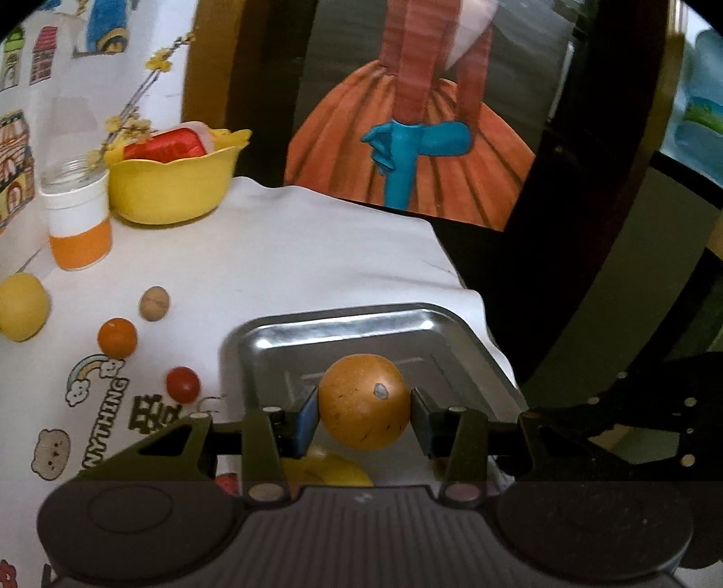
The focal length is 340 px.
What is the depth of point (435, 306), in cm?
31.1
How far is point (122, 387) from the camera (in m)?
0.189
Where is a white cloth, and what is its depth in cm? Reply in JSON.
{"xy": [282, 249], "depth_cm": 37.5}
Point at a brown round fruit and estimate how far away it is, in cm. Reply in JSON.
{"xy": [362, 391], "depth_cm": 14.8}
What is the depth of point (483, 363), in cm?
26.9
